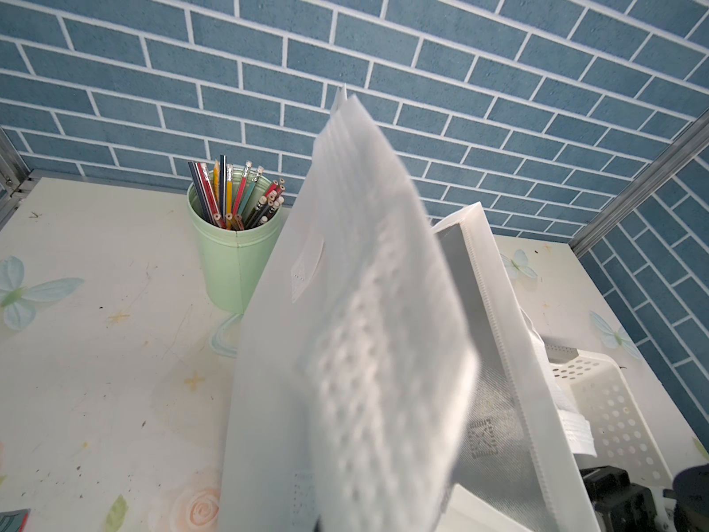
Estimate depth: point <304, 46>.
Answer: 44 cm.
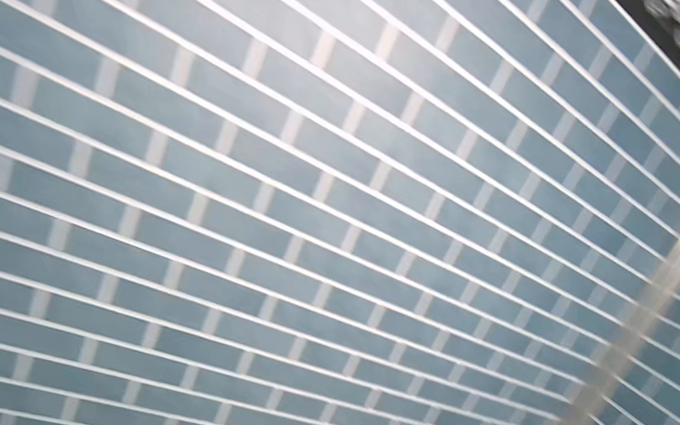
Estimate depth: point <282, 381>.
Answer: 61 cm.
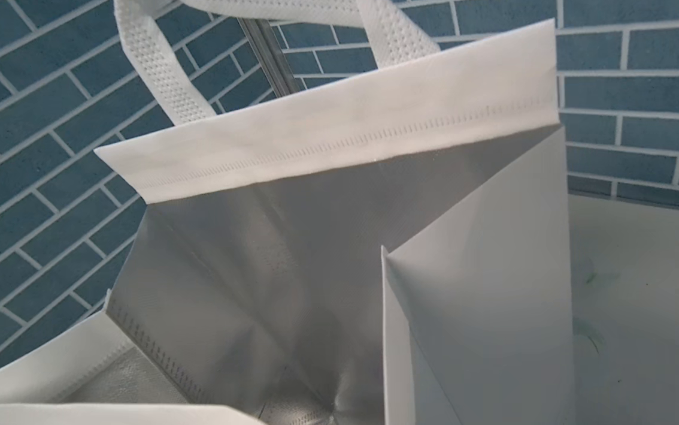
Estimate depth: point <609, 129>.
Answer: 44 cm.
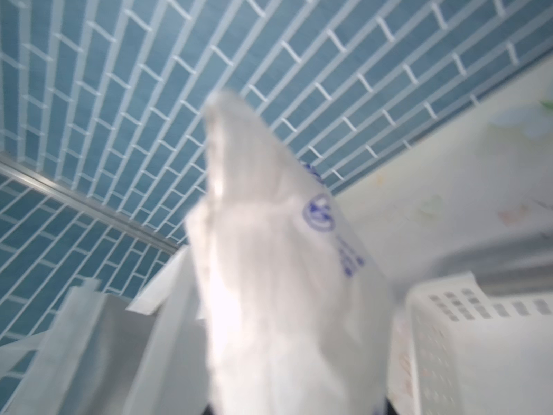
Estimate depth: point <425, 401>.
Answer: 19 cm.
